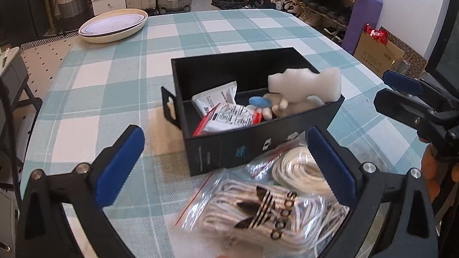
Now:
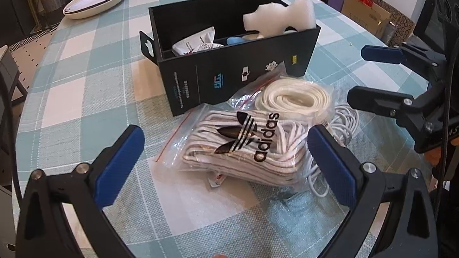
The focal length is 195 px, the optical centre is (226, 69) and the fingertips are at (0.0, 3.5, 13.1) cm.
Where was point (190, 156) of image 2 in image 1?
[209, 223]
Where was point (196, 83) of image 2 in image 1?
[218, 153]
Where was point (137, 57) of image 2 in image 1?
[154, 103]
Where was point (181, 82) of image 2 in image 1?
[205, 153]
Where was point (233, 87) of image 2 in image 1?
[253, 154]
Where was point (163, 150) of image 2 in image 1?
[183, 214]
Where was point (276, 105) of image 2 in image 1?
[293, 176]
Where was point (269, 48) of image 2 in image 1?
[293, 122]
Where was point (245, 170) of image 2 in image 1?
[260, 242]
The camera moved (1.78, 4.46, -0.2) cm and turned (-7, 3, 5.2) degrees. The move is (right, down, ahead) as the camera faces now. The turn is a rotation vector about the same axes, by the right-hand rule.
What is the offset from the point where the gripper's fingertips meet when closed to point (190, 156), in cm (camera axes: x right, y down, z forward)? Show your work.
Match in image 1: (209, 223)
Lens distortion: too large to triangulate
Depth by eye ≈ 13.6 cm
Right of the camera ≈ -2.7 cm
Down from the camera ≈ 6.6 cm
From the fingertips = (right, down, depth) − fingertips = (-2.7, 6.6, 13.6) − (0.0, 3.5, 13.1) = (-2.7, 3.1, 0.5) cm
Between the fingers? no
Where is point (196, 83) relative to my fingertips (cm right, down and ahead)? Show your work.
Match in image 1: (218, 153)
Lens distortion: too large to triangulate
Depth by eye ≈ 17.7 cm
Right of the camera = (x − centre x) × depth / focal length = (196 − 226) × 17.7 / 195 = -2.7 cm
Down from the camera = (y − centre y) × depth / focal length = (83 − 69) × 17.7 / 195 = 1.3 cm
From the fingertips = (right, down, depth) − fingertips = (-2.7, 1.3, 17.7) − (0.0, 3.5, 13.1) = (-2.7, -2.2, 4.6) cm
Between the fingers? no
